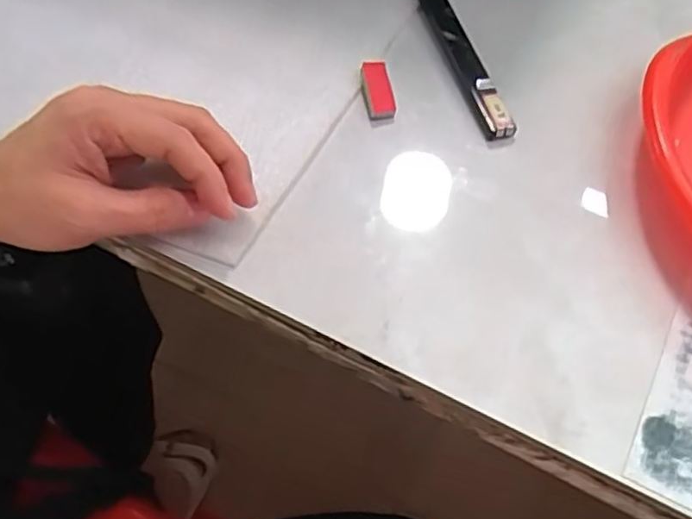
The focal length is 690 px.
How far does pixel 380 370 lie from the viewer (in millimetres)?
298

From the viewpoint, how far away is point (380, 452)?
3.274 ft

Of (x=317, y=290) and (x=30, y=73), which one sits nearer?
(x=317, y=290)

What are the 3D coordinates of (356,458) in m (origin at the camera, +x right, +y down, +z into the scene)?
(0.017, 0.293, 1.005)

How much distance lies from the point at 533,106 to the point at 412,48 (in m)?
0.080

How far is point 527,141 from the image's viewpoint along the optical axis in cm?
35.8

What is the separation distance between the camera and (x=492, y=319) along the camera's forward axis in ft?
0.998

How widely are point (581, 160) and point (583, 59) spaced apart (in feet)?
0.227

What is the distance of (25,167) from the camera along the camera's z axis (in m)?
0.285

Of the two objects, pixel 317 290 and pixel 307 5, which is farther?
pixel 307 5

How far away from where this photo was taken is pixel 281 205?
13.06 inches

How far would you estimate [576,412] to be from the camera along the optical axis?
0.280 metres

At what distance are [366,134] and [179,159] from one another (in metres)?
0.111

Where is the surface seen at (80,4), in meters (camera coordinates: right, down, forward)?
(-0.154, -0.149, 0.410)

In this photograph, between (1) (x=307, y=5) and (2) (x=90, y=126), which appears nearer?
(2) (x=90, y=126)

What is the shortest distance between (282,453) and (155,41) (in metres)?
0.756

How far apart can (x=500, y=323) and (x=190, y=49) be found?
23.0 centimetres

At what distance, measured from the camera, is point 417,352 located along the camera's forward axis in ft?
0.967

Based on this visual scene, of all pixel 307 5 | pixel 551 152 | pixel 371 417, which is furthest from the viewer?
pixel 371 417

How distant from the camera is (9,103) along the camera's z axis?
1.199 feet

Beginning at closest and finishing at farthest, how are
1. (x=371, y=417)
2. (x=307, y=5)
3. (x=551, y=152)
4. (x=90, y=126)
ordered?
(x=90, y=126)
(x=551, y=152)
(x=307, y=5)
(x=371, y=417)

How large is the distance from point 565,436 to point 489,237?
100 millimetres

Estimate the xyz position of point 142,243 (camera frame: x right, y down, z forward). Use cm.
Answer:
(-9.5, -0.7, 32.6)
